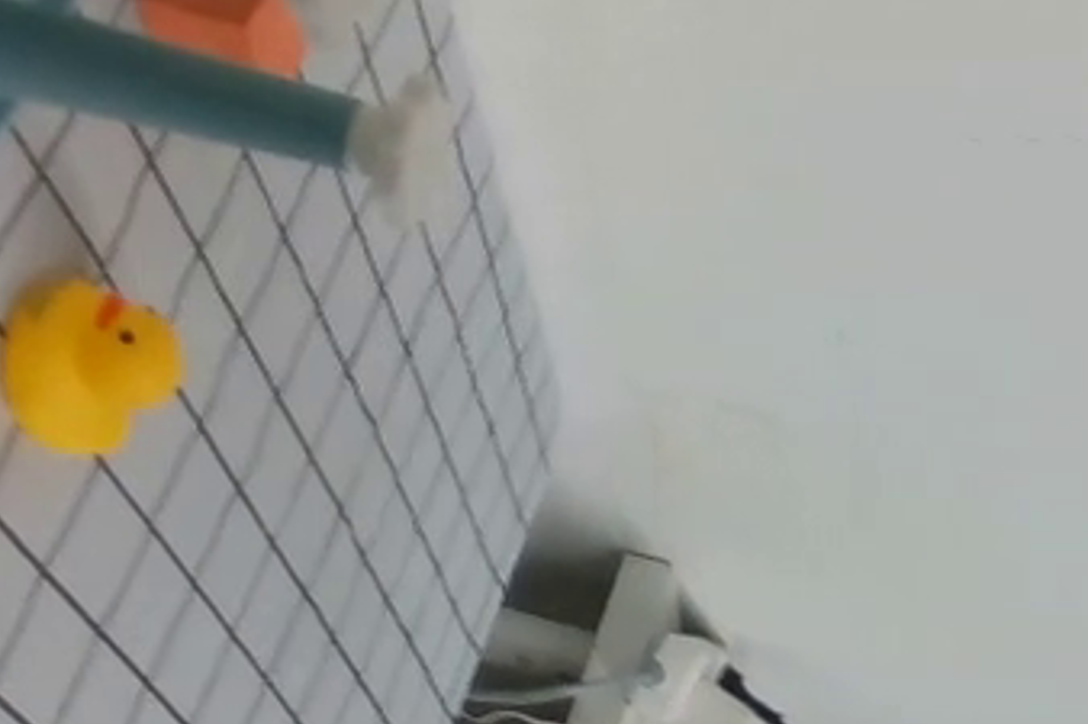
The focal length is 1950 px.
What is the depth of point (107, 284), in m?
0.556
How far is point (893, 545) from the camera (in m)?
1.060
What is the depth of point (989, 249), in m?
0.799
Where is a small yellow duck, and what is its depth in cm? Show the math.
Position in the image: (88, 358)
Endpoints: (47, 446), (121, 299)
Span in pixels = sqrt((121 - 47)^2 + (446 - 299)^2) = 165 px
Actual span ≈ 4.4 cm
Depth = focal length * actual span / span in pixels = 1950 * 4.4 / 165 = 52.0 cm
